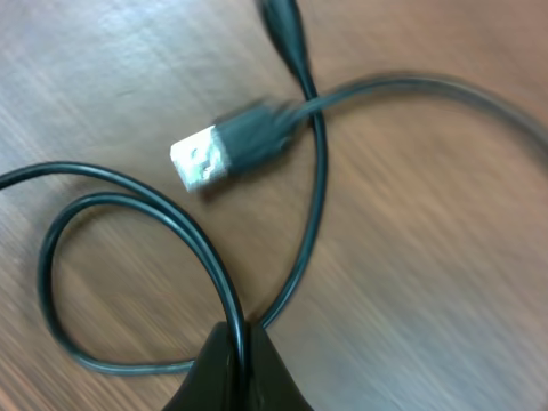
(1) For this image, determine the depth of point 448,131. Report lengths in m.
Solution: 0.110
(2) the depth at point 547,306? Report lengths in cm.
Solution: 11.6
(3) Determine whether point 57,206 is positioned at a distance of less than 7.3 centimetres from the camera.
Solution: No
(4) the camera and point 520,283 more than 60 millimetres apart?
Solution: Yes
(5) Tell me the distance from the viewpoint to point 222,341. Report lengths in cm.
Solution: 7.9
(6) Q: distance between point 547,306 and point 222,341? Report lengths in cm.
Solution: 9.9
